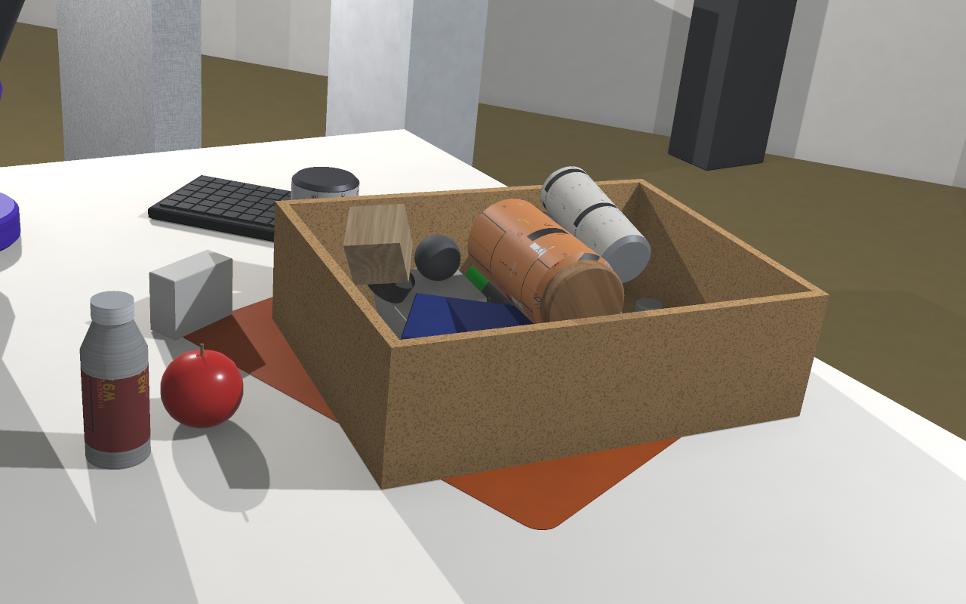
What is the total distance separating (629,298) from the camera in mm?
1219

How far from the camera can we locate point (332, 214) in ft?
3.506

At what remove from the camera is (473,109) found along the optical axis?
2381mm

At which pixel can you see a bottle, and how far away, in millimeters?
(115, 384), 819 millimeters

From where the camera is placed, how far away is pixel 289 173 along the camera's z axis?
148.7 centimetres

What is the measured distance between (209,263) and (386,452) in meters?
0.315

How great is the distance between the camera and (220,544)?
2.561 ft

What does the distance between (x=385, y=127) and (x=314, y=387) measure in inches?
56.88

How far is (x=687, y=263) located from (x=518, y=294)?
0.895 feet

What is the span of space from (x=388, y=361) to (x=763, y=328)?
0.335 metres

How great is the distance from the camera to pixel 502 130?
13.822 feet

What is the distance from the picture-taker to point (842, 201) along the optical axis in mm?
3842

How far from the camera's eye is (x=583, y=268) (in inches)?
35.24

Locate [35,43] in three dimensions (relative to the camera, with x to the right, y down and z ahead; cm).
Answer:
(-183.7, -106.2, 469.5)

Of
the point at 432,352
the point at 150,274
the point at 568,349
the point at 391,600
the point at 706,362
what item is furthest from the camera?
the point at 150,274

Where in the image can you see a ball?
(437, 257)

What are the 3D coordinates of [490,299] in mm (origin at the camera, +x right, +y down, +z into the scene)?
(7, -2, 1080)

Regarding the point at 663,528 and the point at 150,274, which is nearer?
the point at 663,528

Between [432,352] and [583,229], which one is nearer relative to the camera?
[432,352]
